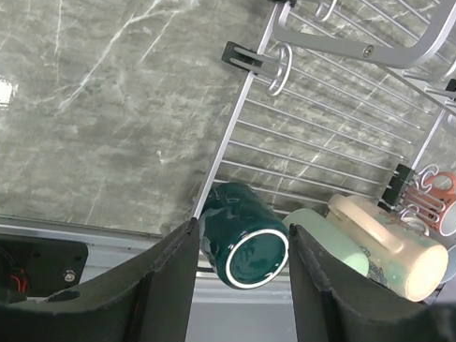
Query: Could you estimate how far the tan mug at pixel (x=407, y=262) is from the fingertips of the gripper in centimetres? No need to be exact.
Result: 32 centimetres
Query: Which way is the dish rack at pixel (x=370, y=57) from the gripper, left or right?
Result: right
Query: Along the approach axis only, how far from the fingertips to the dish rack in centimetres? No need to be exact.
Result: 12 centimetres
Query: Current distance from fingertips to the dark teal mug at pixel (x=243, y=234) in centimetres? No need to be exact.
Result: 19 centimetres
